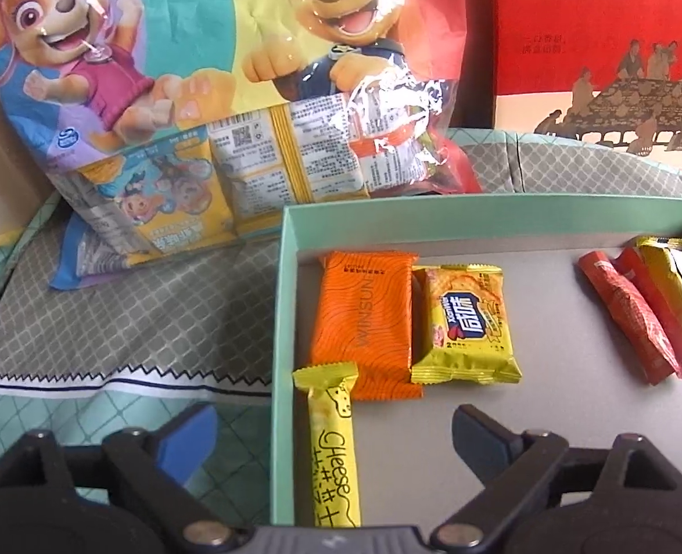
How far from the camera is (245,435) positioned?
235 millimetres

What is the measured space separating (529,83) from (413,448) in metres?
0.331

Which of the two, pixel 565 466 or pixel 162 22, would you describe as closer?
pixel 565 466

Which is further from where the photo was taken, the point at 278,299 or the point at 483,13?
the point at 483,13

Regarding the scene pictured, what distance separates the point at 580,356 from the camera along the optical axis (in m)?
0.252

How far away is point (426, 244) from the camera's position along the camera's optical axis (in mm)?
304

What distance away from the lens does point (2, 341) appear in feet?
0.936

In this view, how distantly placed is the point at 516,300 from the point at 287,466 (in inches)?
7.46

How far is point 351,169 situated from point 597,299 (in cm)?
20.6

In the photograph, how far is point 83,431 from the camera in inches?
8.78

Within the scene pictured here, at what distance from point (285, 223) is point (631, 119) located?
396 mm

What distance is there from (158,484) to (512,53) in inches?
15.46

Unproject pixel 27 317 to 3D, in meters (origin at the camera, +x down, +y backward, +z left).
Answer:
(0.031, -0.304, 0.273)

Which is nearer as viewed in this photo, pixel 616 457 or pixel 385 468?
pixel 616 457

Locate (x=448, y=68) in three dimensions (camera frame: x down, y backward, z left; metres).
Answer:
(-0.155, -0.288, -0.079)

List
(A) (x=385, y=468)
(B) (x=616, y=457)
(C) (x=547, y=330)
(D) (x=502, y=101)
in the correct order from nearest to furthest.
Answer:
(B) (x=616, y=457), (A) (x=385, y=468), (C) (x=547, y=330), (D) (x=502, y=101)

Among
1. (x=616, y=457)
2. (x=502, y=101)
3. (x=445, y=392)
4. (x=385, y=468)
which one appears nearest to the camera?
(x=616, y=457)

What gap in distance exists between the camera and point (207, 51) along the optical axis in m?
0.250

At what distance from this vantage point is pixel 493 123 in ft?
1.257

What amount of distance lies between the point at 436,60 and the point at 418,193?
10.9 cm

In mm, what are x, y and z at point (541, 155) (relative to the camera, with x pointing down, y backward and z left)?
(-121, -380, -196)

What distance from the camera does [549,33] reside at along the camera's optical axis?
30.5cm

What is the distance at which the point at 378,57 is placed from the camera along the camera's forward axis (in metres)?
0.269
